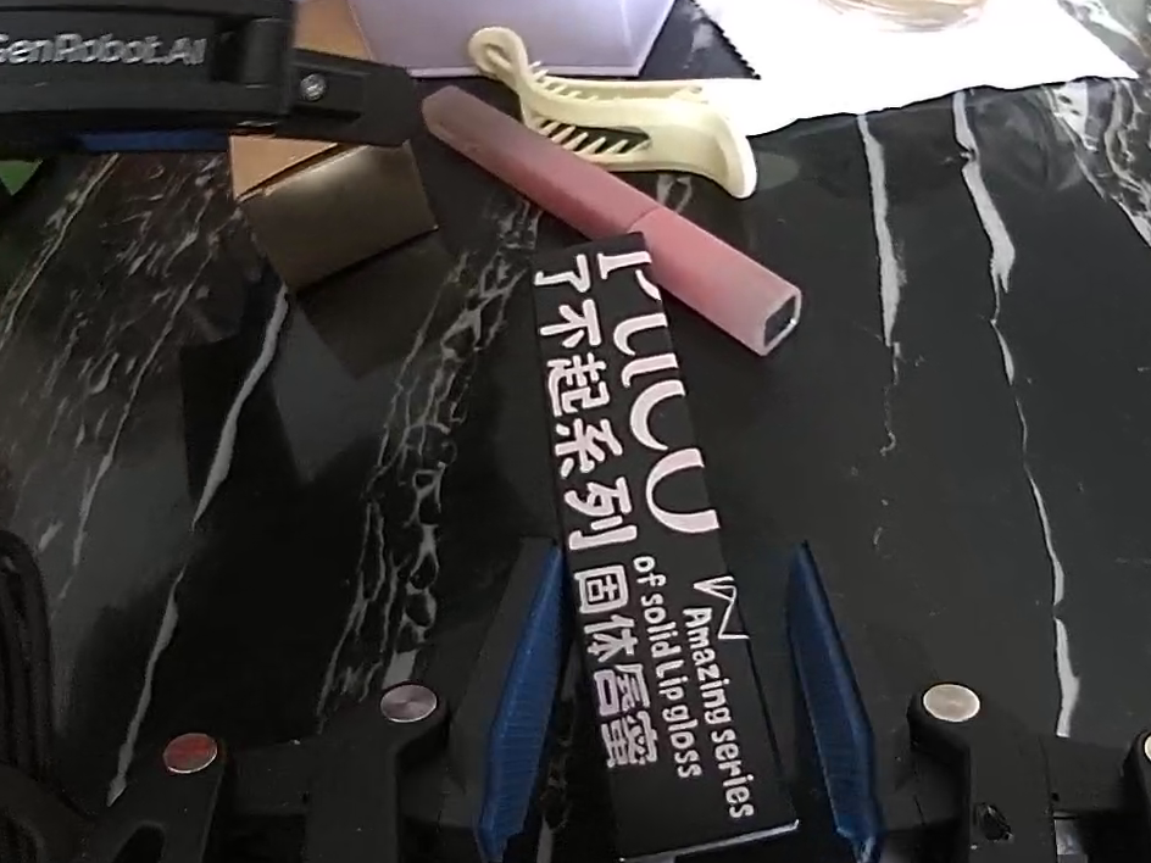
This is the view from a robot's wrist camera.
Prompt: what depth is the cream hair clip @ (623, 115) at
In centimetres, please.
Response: 18.2 cm

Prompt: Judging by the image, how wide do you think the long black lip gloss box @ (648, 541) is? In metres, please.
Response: 0.024 m

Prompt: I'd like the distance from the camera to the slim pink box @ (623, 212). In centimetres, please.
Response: 17.0 cm

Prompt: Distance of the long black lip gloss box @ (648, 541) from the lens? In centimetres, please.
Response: 11.5 cm

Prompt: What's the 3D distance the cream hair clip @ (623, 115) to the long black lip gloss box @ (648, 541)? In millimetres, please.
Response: 112 mm

